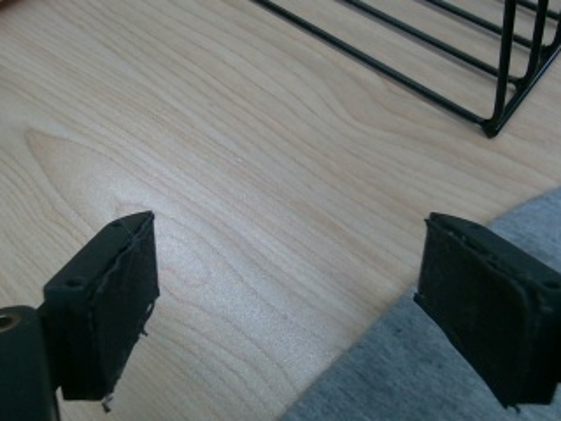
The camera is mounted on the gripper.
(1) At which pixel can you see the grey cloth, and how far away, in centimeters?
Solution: [428, 371], 11.5 cm
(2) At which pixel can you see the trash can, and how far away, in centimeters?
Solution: I don't see the trash can anywhere in the frame.
